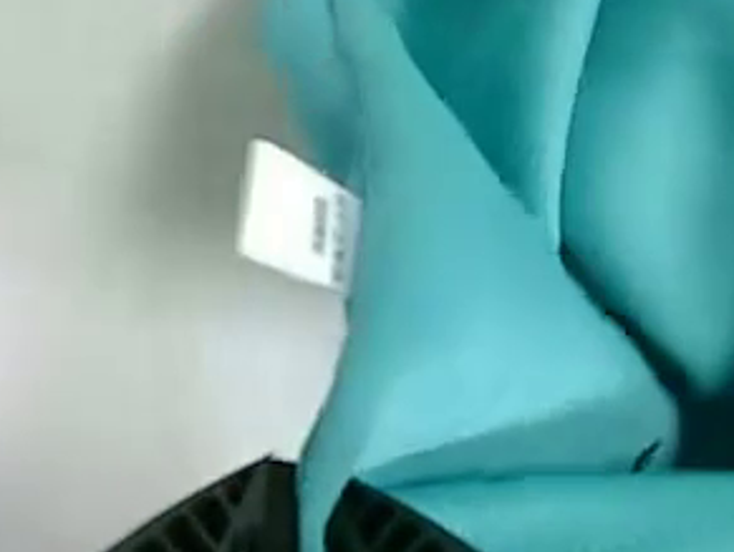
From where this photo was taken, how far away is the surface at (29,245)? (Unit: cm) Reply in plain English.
Depth: 20.9 cm.
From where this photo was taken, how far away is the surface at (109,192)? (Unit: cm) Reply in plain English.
Depth: 20.5 cm.
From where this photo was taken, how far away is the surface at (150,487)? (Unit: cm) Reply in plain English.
Depth: 22.9 cm.
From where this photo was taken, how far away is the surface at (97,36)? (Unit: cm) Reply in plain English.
Depth: 19.4 cm.
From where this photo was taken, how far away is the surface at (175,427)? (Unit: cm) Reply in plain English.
Depth: 22.3 cm.
